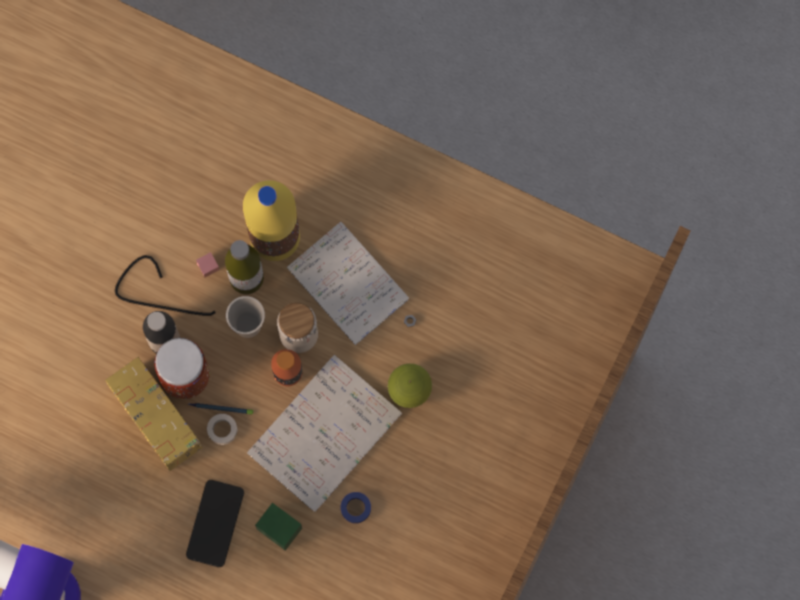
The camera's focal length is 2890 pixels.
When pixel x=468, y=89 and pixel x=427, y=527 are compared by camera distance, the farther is pixel x=468, y=89.
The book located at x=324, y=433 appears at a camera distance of 16.3 ft.
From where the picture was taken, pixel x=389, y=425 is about 16.3 ft away.
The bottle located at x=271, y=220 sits 15.7 ft from the camera.
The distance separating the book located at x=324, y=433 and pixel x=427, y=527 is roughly 0.8 ft.
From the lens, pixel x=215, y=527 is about 16.2 ft away.
